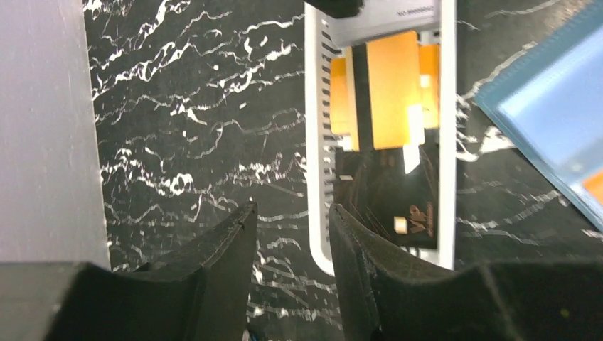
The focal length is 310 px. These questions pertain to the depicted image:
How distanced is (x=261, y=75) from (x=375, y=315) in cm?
29.3

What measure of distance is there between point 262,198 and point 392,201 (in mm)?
138

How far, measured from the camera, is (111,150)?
0.456 metres

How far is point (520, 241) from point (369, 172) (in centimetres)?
11.9

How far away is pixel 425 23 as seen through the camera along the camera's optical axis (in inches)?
8.95

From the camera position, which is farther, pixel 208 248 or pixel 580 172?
pixel 580 172

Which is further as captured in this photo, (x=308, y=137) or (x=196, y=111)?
(x=196, y=111)

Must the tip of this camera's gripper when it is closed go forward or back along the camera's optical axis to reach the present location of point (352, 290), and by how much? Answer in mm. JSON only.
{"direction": "back", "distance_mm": 61}

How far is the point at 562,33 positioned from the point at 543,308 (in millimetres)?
228

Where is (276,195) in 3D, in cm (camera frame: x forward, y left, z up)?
(32.0, 2.0, -2.2)

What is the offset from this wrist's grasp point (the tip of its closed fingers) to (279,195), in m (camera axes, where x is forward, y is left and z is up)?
(0.169, 0.015, -0.005)

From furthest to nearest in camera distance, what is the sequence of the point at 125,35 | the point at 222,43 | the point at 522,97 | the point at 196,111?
the point at 125,35 → the point at 196,111 → the point at 222,43 → the point at 522,97

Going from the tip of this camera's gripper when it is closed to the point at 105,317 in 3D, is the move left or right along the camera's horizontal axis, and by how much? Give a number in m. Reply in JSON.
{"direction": "left", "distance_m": 0.022}

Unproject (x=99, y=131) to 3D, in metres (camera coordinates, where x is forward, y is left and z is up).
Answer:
(0.471, 0.304, 0.066)

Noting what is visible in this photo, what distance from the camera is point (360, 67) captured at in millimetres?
251

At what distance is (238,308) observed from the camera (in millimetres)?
107

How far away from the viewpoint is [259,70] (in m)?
0.322

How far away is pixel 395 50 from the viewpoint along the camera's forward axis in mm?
237

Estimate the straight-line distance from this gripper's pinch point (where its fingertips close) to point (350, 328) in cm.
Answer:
6.6

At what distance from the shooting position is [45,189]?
1.356ft

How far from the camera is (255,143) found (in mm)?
329

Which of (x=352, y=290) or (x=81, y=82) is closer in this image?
(x=352, y=290)

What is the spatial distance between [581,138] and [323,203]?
0.177 meters

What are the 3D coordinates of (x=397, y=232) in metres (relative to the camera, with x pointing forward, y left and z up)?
(0.246, -0.082, -0.047)

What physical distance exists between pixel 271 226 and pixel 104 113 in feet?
1.088

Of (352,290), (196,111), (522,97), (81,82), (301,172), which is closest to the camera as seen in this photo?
(352,290)

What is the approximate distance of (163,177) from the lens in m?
0.403
